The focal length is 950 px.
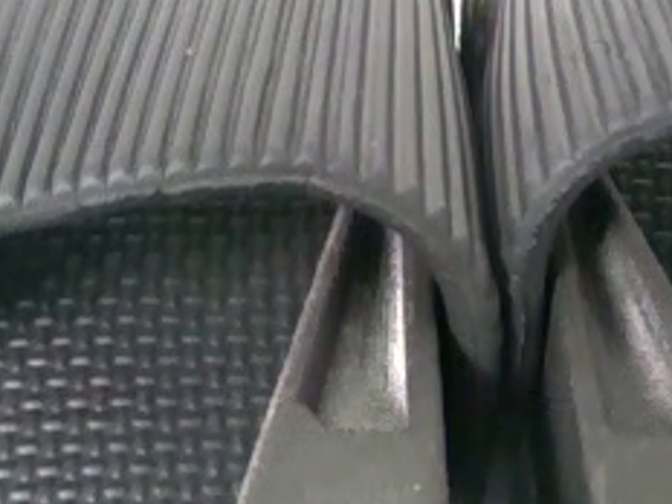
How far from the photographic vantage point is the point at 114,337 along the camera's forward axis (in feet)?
0.549

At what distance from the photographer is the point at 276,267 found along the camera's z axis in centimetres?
16.5

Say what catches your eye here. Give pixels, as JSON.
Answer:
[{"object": "slippers", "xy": [181, 50]}]

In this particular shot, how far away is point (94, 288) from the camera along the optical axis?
0.559ft

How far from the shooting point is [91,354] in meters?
0.166
